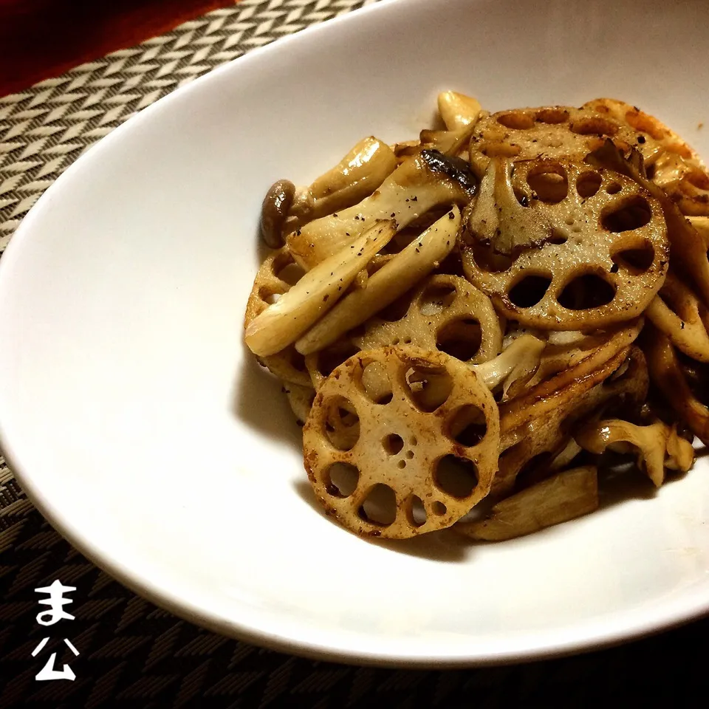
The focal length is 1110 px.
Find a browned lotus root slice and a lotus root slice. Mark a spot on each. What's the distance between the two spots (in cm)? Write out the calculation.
Browned lotus root slice: at (564, 244), depth ≈ 30.7 cm
Lotus root slice: at (402, 442), depth ≈ 29.4 cm
Gap across the image ≈ 7.1 cm
Depth gap = 30.7 − 29.4 = 1.3 cm
Total distance = √(gap across the image² + depth gap²) = √(7.1² + 1.3²) = 7.2 cm
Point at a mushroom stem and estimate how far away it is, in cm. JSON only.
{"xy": [385, 283], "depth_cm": 30.8}
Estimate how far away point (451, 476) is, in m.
0.31
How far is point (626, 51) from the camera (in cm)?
38.7
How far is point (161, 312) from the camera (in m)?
0.32
